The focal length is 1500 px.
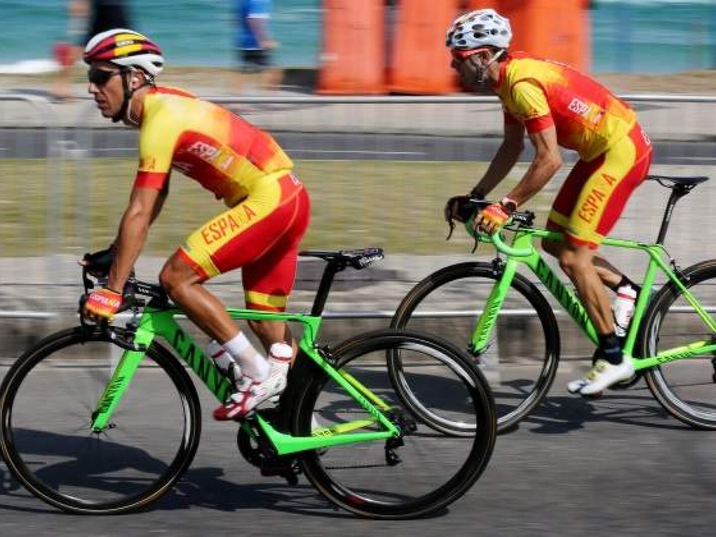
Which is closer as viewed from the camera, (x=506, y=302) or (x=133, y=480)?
(x=133, y=480)

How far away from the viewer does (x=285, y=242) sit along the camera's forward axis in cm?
592

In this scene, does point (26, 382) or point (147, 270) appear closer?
point (26, 382)

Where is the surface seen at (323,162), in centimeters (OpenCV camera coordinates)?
(-19, -59, 830)

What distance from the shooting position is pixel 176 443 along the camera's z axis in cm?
593

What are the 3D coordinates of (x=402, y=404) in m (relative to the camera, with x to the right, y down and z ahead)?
(0.20, 0.62, 6.84)

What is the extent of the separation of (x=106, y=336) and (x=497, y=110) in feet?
12.2

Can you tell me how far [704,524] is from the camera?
5.68 m

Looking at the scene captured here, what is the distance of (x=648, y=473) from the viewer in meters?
6.28

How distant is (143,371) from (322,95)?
39.4 ft

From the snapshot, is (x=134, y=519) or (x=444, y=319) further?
(x=444, y=319)

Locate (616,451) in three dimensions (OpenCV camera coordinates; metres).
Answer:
(1.14, 0.80, 6.60)

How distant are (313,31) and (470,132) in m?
29.7

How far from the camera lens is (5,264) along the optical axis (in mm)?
8306

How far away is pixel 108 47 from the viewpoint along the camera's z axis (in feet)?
18.3

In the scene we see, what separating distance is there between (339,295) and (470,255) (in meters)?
0.76

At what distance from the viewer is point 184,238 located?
27.4 feet

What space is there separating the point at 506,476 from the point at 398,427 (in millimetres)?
678

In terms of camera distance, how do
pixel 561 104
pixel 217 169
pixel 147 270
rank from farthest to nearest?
pixel 147 270, pixel 561 104, pixel 217 169

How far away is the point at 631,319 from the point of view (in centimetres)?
701

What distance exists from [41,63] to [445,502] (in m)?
23.7

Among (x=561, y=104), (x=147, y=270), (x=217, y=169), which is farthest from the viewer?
(x=147, y=270)

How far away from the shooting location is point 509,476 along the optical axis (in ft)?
20.5
